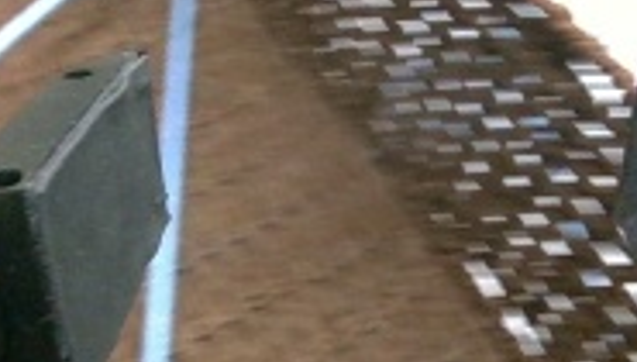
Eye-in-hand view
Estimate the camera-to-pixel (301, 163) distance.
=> 29.1 cm
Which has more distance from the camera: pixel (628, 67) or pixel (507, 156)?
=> Pixel (507, 156)
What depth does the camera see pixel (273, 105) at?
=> 30.7 cm
